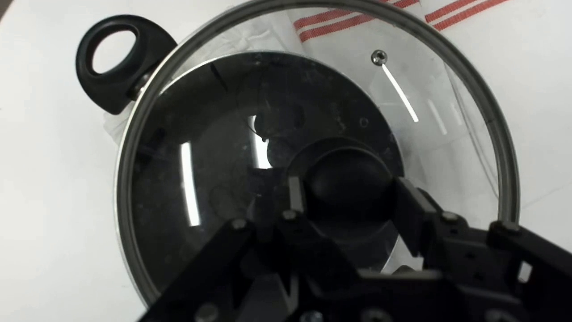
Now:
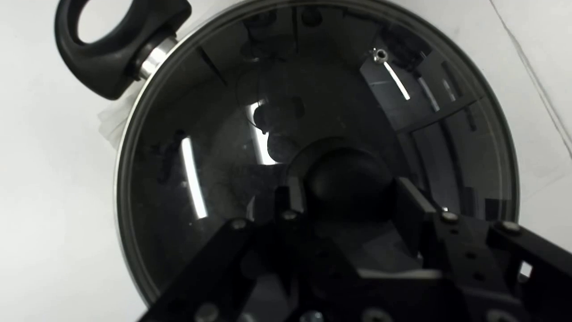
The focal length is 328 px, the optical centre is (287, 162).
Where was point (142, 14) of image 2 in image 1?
[140, 55]
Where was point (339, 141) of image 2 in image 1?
moved
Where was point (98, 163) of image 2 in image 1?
[102, 152]
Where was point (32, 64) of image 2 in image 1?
[52, 68]
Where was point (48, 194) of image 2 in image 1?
[60, 173]
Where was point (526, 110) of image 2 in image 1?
[456, 135]
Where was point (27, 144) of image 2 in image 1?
[45, 132]
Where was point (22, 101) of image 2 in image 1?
[42, 97]
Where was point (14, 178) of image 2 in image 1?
[33, 159]
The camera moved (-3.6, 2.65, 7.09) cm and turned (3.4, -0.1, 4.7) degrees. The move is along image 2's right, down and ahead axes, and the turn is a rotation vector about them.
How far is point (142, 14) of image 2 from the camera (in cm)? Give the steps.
Match in image 1: (140, 55)
Lens distortion: small
Corrected for the turn = (140, 55) rotated by (-3.4, 0.1, -4.7) degrees = (136, 88)
Parallax in y = 88 - 14 = 74 px
Pixels from centre = 88 - 162 = -74 px
Depth = (focal length * move down - pixels from centre * move ahead) / parallax = (328 * 2.65 - (-74) * 7.09) / 74 = (869.2 - (-524.66)) / 74 = 1393.86 / 74 = 18.8 cm
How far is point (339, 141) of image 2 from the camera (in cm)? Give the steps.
Match in image 1: it moved, so can't triangulate
Estimated depth ≈ 16.5 cm
